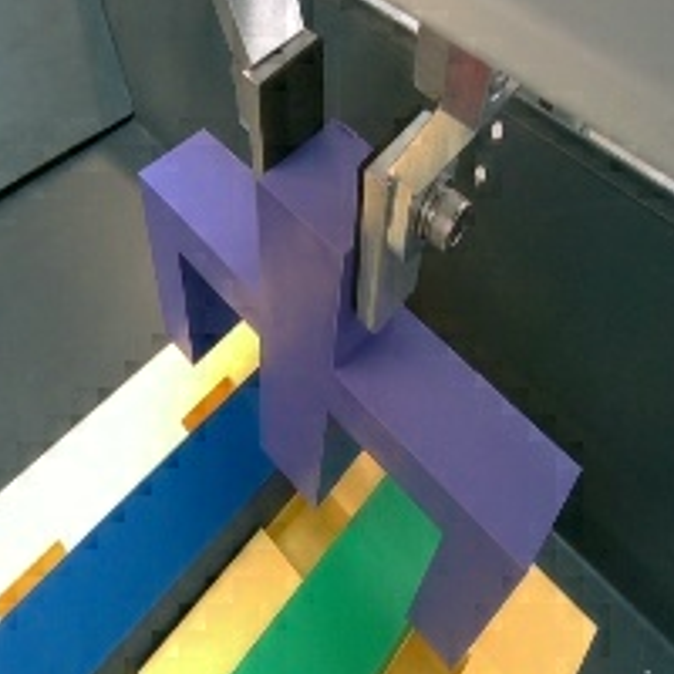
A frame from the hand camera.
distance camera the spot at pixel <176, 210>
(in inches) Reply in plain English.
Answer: The spot at pixel <176, 210> appears at a camera distance of 6.8 in.
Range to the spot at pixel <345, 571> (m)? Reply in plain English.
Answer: The z-distance from the camera to the spot at pixel <345, 571> is 0.208 m.
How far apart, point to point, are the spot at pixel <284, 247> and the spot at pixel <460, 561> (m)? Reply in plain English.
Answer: A straight line from the spot at pixel <284, 247> to the spot at pixel <460, 561> would be 0.078 m long.
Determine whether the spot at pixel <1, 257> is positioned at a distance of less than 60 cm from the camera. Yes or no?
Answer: yes
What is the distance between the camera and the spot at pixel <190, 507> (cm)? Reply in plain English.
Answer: Looking through the camera, the spot at pixel <190, 507> is about 21.7 cm away.
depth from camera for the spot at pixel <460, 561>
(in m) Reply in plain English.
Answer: The camera is separated from the spot at pixel <460, 561> by 0.141 m.
